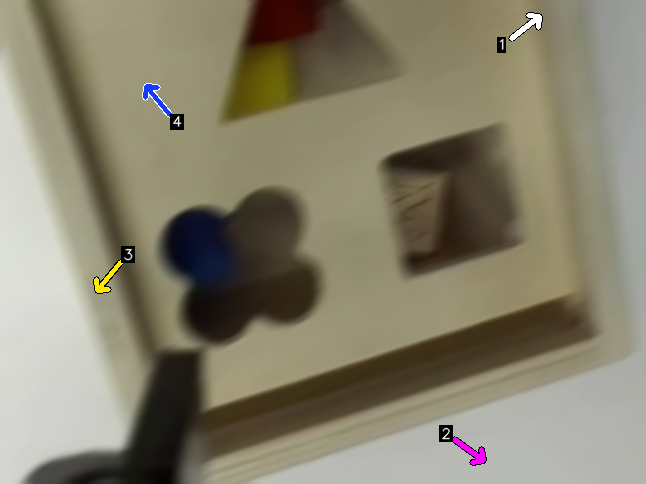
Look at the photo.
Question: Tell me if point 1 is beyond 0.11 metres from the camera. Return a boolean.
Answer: true

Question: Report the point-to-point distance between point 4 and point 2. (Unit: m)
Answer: approximately 0.267 metres

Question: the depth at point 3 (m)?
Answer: approximately 0.256 metres

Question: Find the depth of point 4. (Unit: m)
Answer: approximately 0.255 metres

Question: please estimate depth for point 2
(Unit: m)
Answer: approximately 0.458 metres

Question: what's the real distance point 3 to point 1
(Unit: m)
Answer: approximately 0.130 metres

